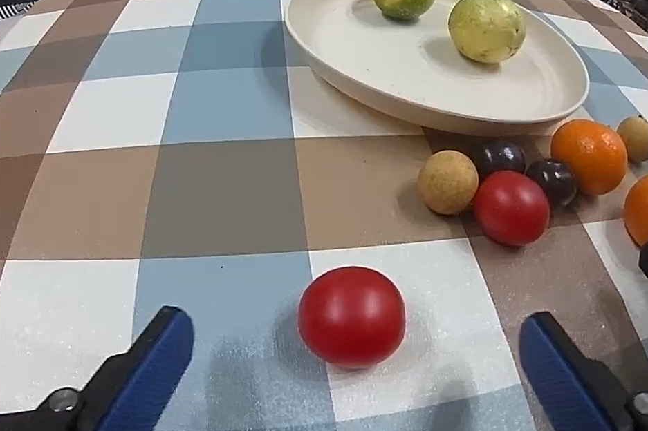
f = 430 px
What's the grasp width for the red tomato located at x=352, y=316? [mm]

37

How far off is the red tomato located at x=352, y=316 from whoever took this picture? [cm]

13.0

